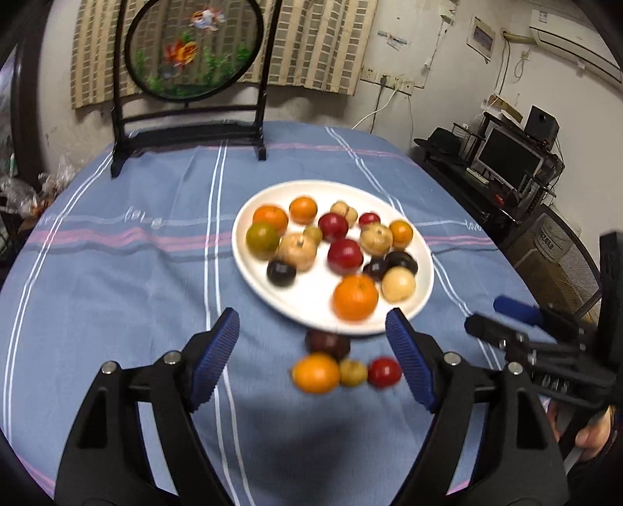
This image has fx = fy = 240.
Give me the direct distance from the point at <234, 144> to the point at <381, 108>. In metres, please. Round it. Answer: 0.97 metres
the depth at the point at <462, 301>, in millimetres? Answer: 285 millimetres
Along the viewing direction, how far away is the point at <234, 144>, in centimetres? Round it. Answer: 53 centimetres
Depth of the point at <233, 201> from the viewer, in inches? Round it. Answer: 14 inches
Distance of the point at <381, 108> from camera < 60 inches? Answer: yep
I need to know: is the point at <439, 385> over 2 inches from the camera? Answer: yep
